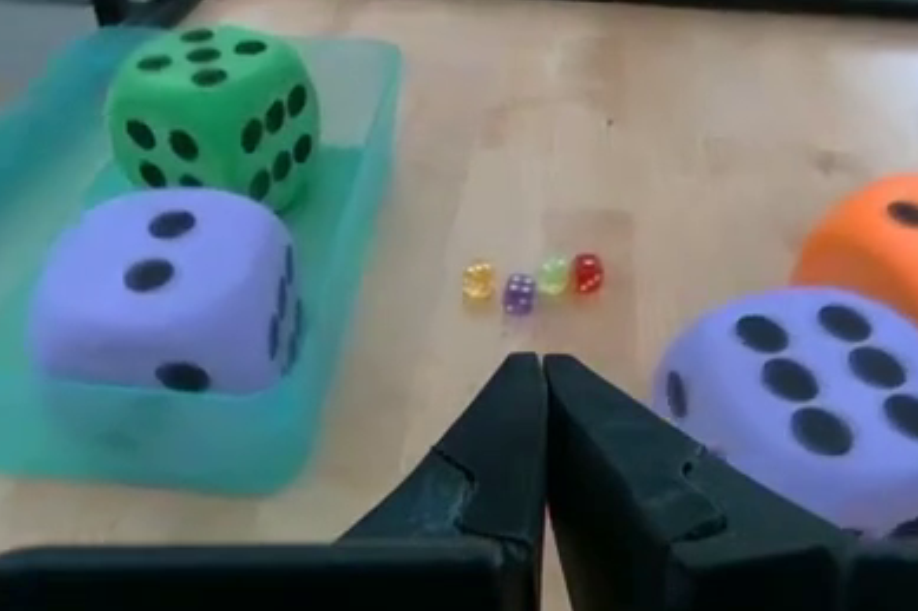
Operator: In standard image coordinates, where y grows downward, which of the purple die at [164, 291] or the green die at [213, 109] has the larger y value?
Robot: The purple die
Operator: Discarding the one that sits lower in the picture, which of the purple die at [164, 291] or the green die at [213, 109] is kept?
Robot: The green die
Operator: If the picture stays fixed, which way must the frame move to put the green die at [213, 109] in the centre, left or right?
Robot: Left
